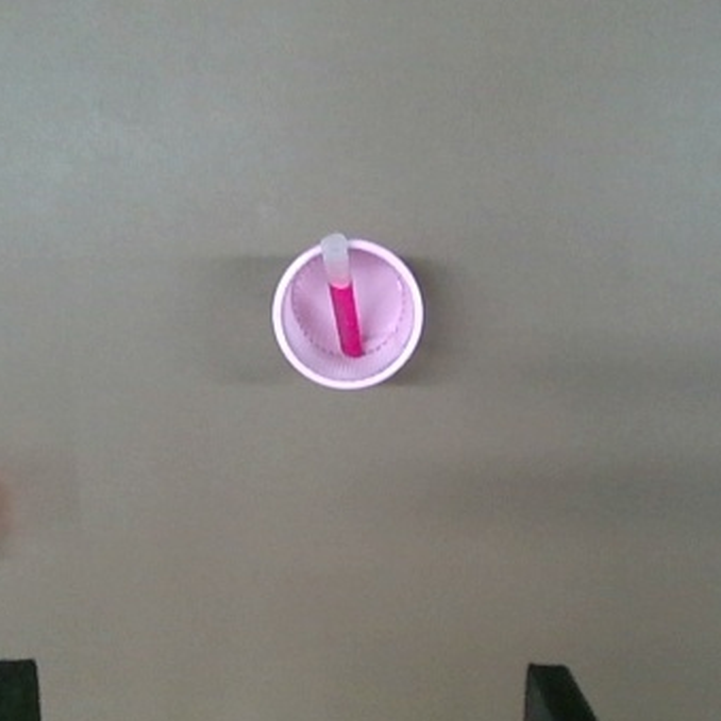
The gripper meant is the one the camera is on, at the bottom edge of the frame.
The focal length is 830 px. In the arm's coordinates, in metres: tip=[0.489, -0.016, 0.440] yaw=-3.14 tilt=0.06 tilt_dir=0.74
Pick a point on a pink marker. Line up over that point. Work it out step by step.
Pink marker: at (334, 245)
Where the gripper would land: (348, 408)
Error right in the picture: about -0.003 m
Error up in the picture: about 0.111 m
Picture right, in the arm's axes = (cos(yaw), sin(yaw)) = (cos(-3.14), sin(-3.14)) = (-1.000, -0.002)
Picture up, in the arm's axes = (-sin(yaw), cos(yaw)) = (0.002, -1.000)
Move = error right * picture right + error up * picture up = -0.003 * (-1.000, -0.002) + 0.111 * (0.002, -1.000) = (0.003, -0.111) m
Goal = tip + move = (0.489, -0.016) + (0.003, -0.111) = (0.492, -0.127) m
Length of the move = sqrt(0.003^2 + (-0.111)^2) = 0.111 m
Lined up to begin with (within 0.02 m)? 0.111 >= 0.02, so no
